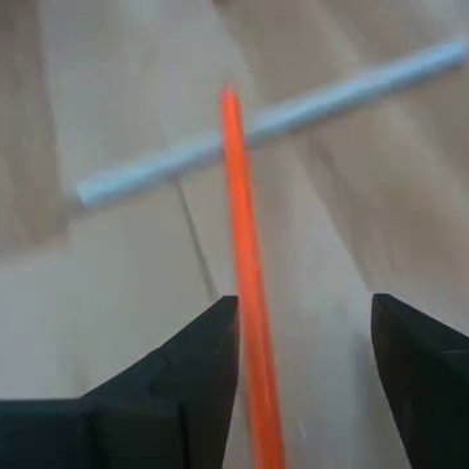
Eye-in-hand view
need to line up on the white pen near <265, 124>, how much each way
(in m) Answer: 0.011 left / 0.038 up
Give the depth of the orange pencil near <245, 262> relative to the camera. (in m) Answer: 0.137
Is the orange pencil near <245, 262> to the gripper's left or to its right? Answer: left
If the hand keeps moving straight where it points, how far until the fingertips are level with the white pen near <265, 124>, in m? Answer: 0.077
